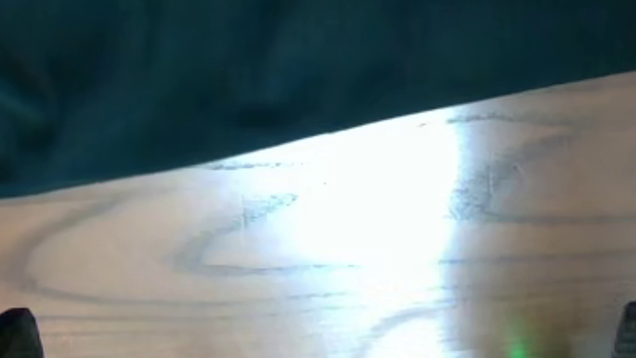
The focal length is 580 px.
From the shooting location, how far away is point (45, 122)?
0.23m

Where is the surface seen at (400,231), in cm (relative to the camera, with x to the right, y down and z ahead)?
(3.7, 2.4, 26.5)

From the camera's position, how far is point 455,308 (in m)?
0.29

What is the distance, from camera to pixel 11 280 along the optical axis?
30.8 cm

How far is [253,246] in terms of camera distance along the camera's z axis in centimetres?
27.7

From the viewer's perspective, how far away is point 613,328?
0.30m

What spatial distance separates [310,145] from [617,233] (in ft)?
0.46

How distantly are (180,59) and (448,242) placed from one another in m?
0.14

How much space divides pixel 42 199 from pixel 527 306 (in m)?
0.24

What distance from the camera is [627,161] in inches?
9.12

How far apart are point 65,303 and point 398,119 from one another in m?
0.21

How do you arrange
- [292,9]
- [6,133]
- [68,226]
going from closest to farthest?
[292,9] → [6,133] → [68,226]

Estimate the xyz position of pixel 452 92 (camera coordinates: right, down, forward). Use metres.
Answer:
(0.049, -0.032, 0.210)

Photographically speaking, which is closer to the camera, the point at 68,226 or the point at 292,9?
the point at 292,9

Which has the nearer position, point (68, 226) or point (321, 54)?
point (321, 54)

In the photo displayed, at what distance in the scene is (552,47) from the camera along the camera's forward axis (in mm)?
195

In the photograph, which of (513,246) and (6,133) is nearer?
(6,133)

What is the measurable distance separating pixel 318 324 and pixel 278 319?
2.1 cm

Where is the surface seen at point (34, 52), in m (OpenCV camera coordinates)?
(-0.102, -0.046, 0.207)

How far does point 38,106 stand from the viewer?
0.724 feet

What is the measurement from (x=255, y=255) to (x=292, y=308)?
0.04 metres

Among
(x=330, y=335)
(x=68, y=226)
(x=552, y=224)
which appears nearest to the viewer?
(x=552, y=224)

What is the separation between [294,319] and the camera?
31.0cm
